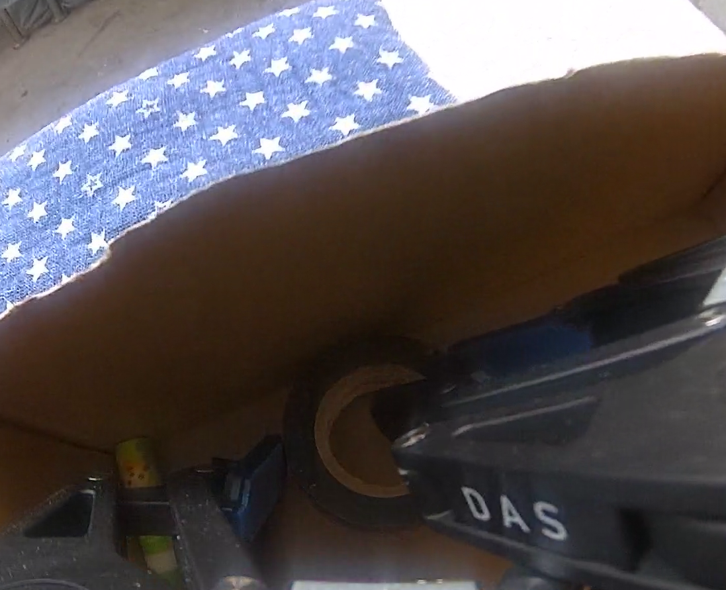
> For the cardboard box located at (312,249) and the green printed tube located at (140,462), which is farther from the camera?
The green printed tube.
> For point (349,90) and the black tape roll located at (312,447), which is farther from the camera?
Point (349,90).
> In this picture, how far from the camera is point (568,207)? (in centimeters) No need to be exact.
16 cm.
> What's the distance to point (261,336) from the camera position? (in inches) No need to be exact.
6 in.
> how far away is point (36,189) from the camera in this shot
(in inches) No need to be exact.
10 in.
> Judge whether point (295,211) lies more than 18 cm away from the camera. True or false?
False.
